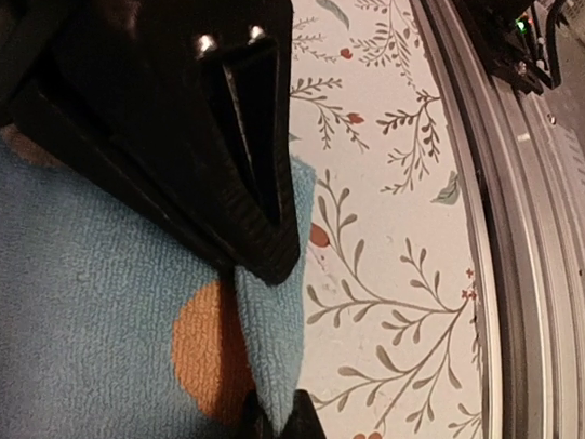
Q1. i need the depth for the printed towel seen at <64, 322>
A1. I'd say 7.9 centimeters.

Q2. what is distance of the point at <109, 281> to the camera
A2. Estimated at 8.7 centimeters.

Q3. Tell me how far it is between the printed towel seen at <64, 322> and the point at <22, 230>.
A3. It comes to 2.9 centimeters.

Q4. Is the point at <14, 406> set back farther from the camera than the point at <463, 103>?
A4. no

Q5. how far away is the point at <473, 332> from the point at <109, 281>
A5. 13.7 centimeters or so.

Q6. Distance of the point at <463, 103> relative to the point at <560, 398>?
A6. Looks like 17.7 centimeters.

